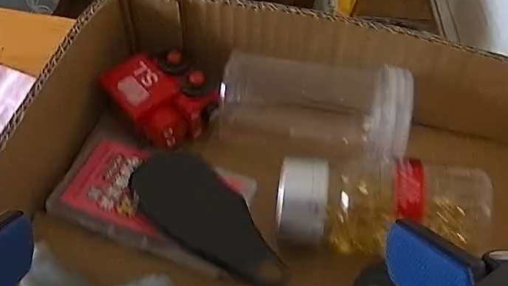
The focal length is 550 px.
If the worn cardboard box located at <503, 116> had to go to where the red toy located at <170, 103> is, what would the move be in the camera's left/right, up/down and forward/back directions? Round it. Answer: 18 centimeters left / 1 centimeter up / 1 centimeter forward
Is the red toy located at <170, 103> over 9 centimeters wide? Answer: no
